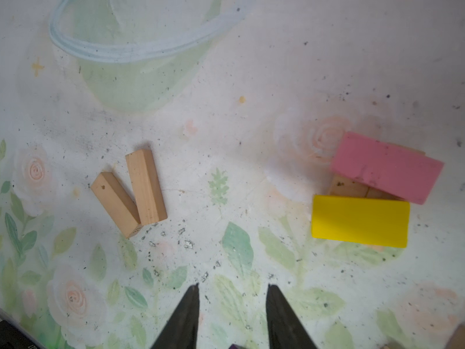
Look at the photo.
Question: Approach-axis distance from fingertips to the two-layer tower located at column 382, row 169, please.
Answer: About 6.1 centimeters

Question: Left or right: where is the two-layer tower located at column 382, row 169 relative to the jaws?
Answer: Right

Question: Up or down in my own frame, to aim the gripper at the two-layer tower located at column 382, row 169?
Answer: Up

